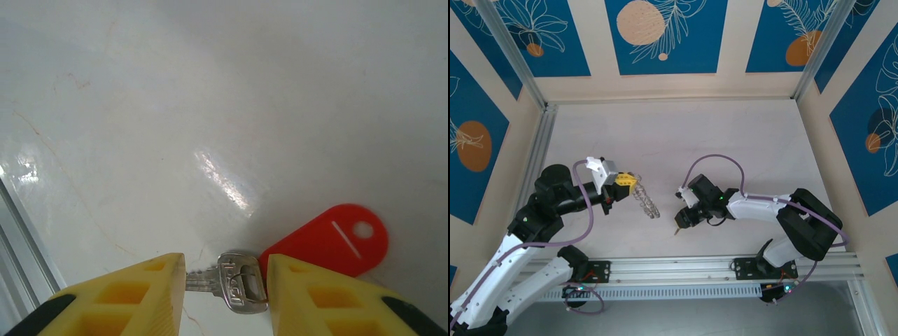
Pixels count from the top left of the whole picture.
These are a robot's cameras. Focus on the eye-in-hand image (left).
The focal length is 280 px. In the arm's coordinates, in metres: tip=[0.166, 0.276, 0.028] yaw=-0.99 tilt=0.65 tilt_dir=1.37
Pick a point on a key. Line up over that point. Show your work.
Key: at (240, 283)
Spot straight below the gripper: (244, 253)
Error right in the image ~ -0.001 m
Error up in the image ~ -0.010 m
Image right, in the arm's axes = (cos(yaw), sin(yaw)) = (cos(-0.99), sin(-0.99)) = (0.549, -0.836)
Image up, in the arm's axes = (-sin(yaw), cos(yaw)) = (0.836, 0.549)
Move = error right * image right + error up * image up = -0.001 * (0.549, -0.836) + (-0.010) * (0.836, 0.549) = (-0.009, -0.005) m
Goal = tip + move = (0.166, 0.276) + (-0.009, -0.005) = (0.157, 0.271) m
Length of the move = sqrt((-0.009)**2 + (-0.005)**2) = 0.010 m
Lined up before moving (within 0.02 m)? 0.010 < 0.02, so yes
